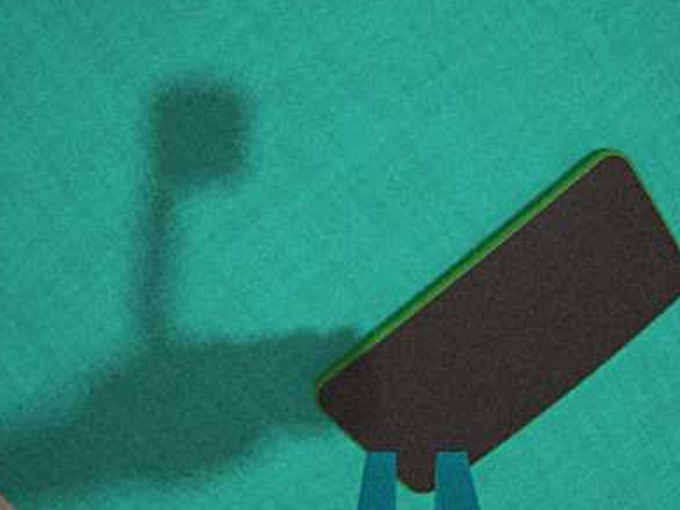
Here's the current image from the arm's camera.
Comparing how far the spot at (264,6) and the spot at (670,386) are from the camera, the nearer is the spot at (264,6).
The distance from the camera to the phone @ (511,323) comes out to 19.2 cm.
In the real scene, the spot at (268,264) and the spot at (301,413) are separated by 6.4 cm, point to point.
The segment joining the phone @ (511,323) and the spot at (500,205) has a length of 4.5 cm.
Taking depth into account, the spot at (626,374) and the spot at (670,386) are 2.8 cm apart.
